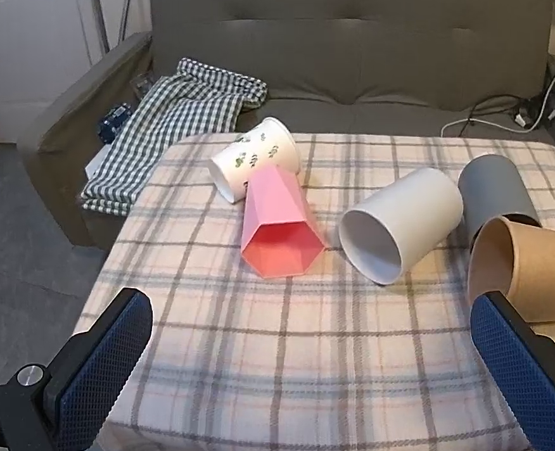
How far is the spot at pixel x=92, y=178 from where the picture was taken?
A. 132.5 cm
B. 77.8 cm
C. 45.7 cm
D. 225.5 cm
B
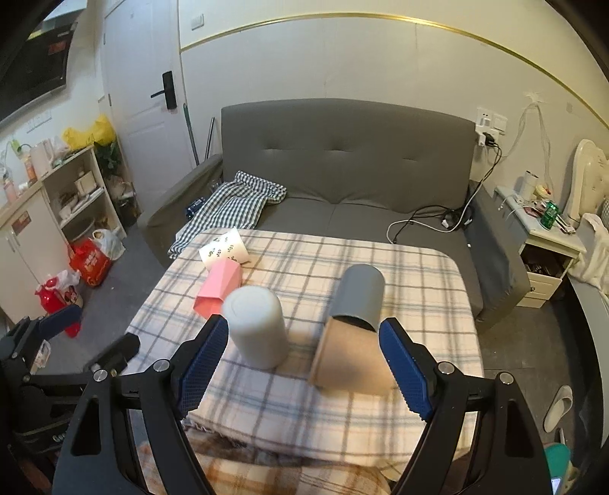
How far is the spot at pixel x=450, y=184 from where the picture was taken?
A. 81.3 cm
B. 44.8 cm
A
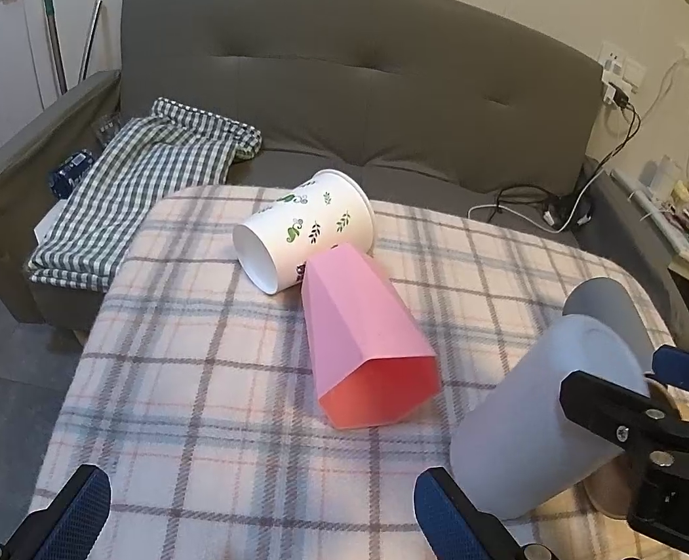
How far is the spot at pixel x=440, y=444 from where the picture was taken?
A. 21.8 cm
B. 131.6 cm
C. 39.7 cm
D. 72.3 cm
A
